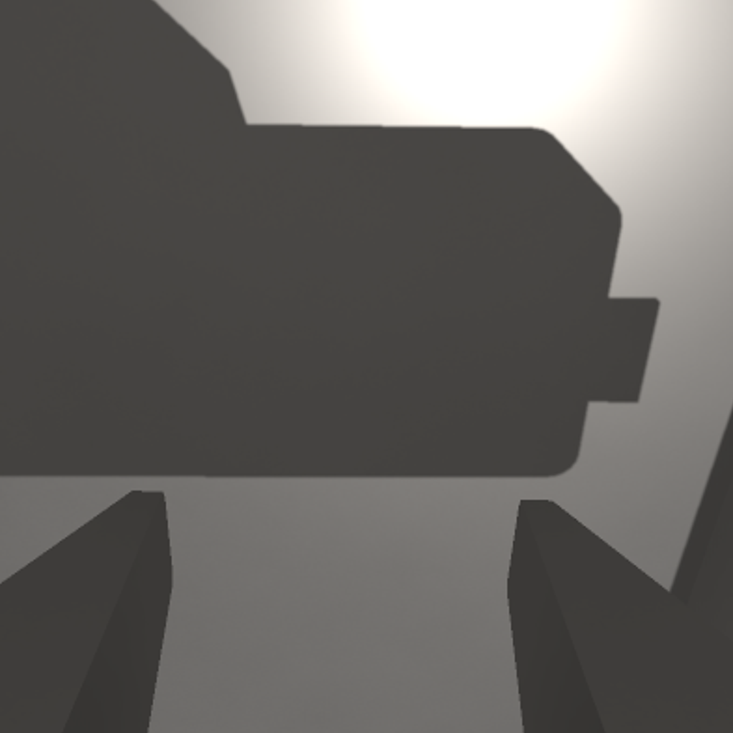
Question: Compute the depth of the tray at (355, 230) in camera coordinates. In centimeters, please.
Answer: 13.9 cm.

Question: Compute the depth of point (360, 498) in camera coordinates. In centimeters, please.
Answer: 16.9 cm.

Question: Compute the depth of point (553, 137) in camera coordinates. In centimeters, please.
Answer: 13.1 cm.

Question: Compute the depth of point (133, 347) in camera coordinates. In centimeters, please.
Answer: 14.9 cm.

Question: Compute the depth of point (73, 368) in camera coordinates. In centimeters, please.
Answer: 15.1 cm.

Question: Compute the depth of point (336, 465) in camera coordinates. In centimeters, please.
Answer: 16.4 cm.

